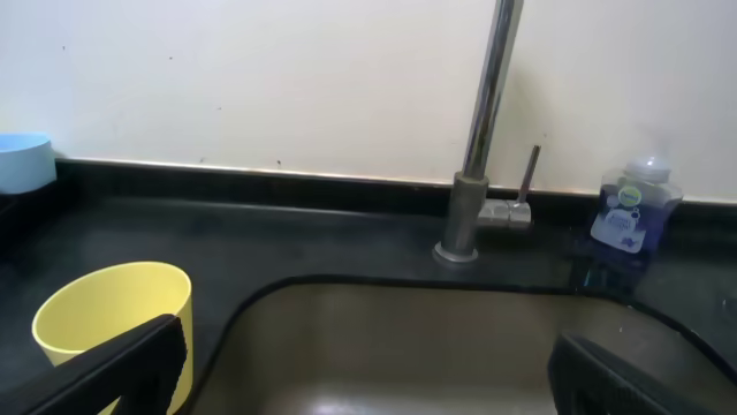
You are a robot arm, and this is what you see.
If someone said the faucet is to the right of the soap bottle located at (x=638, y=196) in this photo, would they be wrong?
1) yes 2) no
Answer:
1
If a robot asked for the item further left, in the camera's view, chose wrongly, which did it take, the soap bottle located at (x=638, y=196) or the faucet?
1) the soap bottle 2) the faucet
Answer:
1
